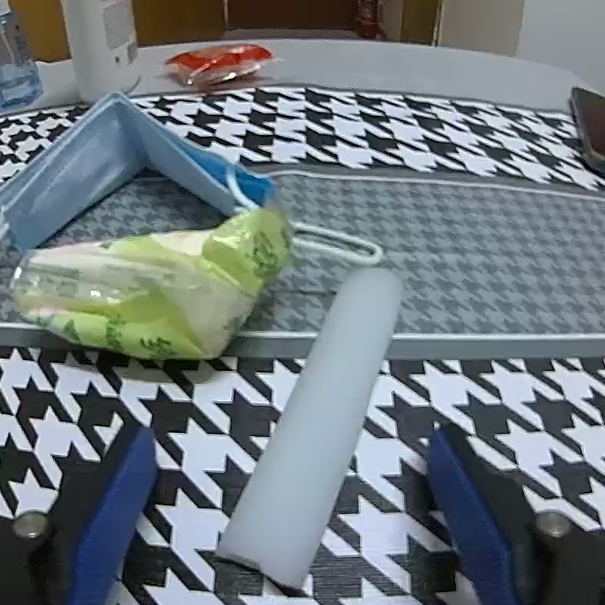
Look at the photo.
Question: quick one: does the white foam roll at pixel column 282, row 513 move right or left to get to the blue face mask?
A: left
B: right
Answer: A: left

Question: Picture-wise, does getting the blue face mask to the white foam roll require moving it down or up?
A: up
B: down
Answer: B: down

Question: With the blue face mask as the destination, does the white foam roll travel closer to the camera or farther from the camera?
A: farther
B: closer
Answer: A: farther

Question: Given a 5cm finger opening, is the white foam roll too wide?
A: No
B: Yes
Answer: A: No

